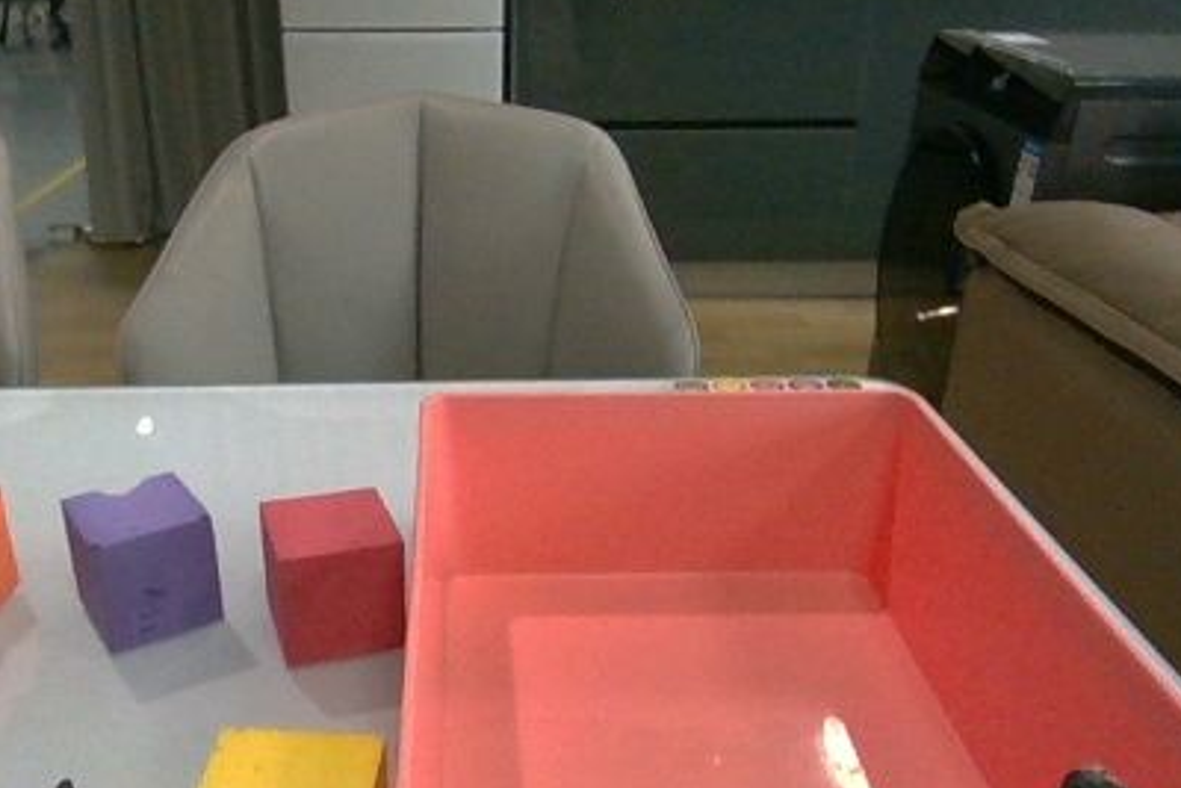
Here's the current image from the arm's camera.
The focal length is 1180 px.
Width across the purple cube at pixel (146, 541), please. Use centimetres. Just the number. 6.7
What is the direct line distance between the pink bin at pixel (763, 683) and the purple cube at pixel (146, 541), in centimetres? Just the number. 29.9
